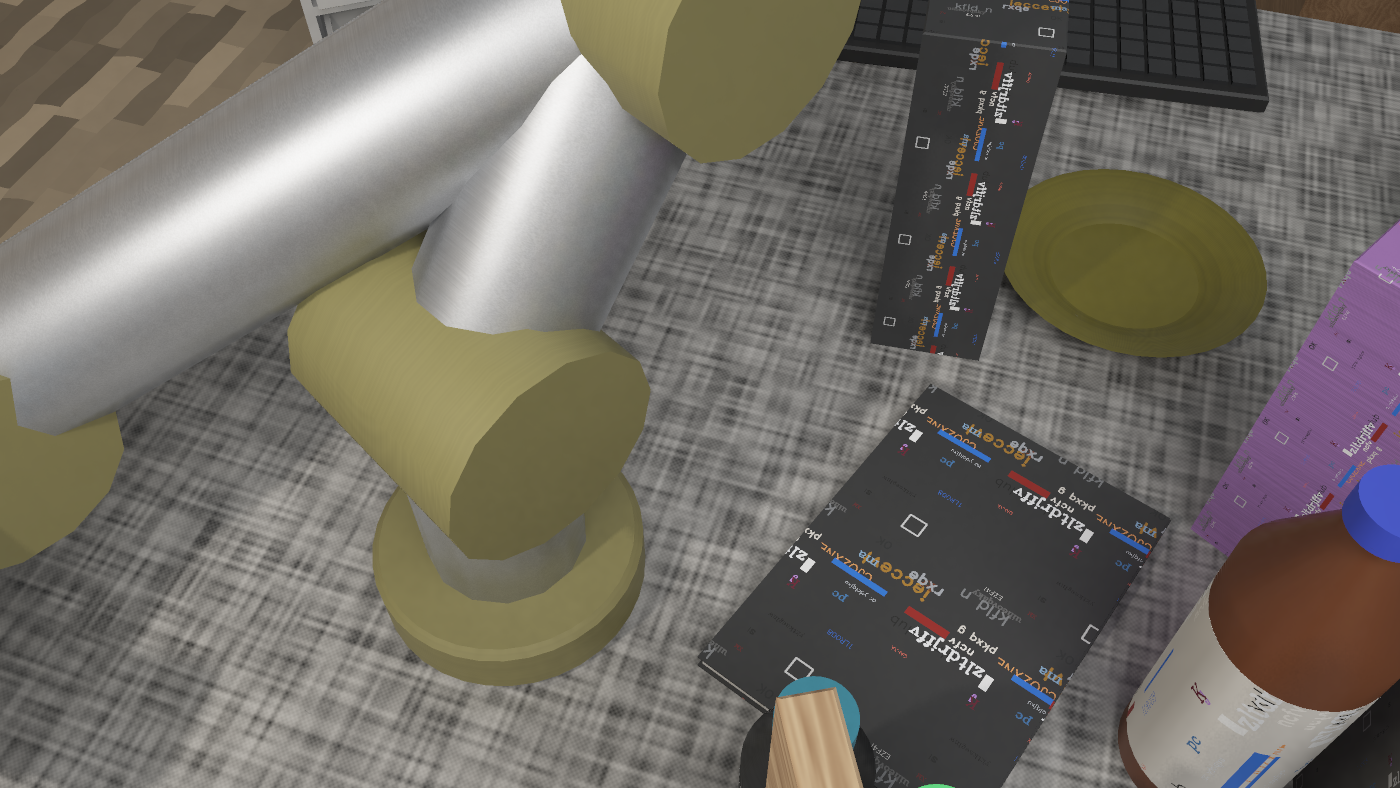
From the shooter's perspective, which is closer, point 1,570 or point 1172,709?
point 1172,709

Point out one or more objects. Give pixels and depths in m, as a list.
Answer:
- plate (1135, 264): 0.741 m

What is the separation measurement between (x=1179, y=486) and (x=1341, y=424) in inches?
5.30

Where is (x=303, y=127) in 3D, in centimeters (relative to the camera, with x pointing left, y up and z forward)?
(13.9, 9.3, 41.7)

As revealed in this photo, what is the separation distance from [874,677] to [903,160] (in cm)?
25.4

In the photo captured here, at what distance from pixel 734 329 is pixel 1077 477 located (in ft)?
0.702

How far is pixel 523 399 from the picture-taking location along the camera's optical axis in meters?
0.428

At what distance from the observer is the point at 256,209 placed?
0.425 m

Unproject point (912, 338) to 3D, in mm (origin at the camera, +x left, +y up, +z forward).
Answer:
(-124, 32, 695)

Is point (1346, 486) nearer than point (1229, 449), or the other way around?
point (1346, 486)

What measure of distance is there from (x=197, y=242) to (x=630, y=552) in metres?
0.248

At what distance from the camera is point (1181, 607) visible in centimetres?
59.9

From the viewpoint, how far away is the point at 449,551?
0.534 meters

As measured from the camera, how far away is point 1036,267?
73.3 centimetres

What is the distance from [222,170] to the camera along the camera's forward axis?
0.424 meters

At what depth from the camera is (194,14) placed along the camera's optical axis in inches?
92.28

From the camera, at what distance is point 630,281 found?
73.9 centimetres

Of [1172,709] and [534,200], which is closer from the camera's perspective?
[534,200]
